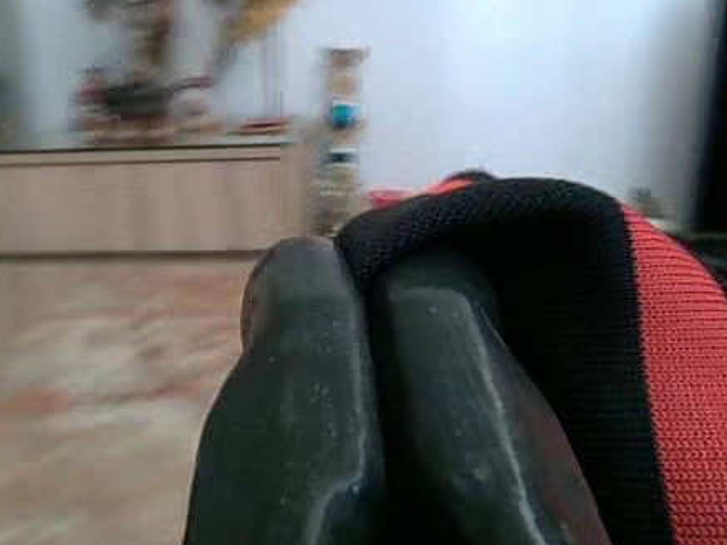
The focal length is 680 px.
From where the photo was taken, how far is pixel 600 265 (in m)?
0.089

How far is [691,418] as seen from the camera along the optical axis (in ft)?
0.279

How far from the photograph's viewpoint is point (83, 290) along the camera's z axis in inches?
34.12

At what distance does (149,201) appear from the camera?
103.8cm

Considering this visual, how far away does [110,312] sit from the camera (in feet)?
2.647

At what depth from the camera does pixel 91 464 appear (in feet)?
1.626

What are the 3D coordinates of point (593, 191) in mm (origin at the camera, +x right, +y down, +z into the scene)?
(30, -11, 91)

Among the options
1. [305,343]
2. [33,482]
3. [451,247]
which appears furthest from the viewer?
[33,482]

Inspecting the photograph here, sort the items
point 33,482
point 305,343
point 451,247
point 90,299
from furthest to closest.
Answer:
point 90,299 → point 33,482 → point 451,247 → point 305,343

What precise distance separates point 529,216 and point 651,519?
3.8cm

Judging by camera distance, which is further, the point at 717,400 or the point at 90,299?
the point at 90,299

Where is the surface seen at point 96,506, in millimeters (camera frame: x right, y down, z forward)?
(-179, 157, 449)

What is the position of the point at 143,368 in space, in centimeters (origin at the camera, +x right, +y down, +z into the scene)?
(-21.8, 9.5, 65.7)

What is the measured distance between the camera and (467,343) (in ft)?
0.232

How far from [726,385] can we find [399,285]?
4.2 centimetres

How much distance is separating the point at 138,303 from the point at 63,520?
43.1cm

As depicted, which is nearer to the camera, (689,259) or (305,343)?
(305,343)

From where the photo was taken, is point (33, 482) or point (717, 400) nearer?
point (717, 400)

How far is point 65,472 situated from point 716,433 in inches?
19.46

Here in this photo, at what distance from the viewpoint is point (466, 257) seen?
0.287ft

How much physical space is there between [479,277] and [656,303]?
0.91 inches

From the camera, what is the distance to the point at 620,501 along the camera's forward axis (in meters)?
0.083
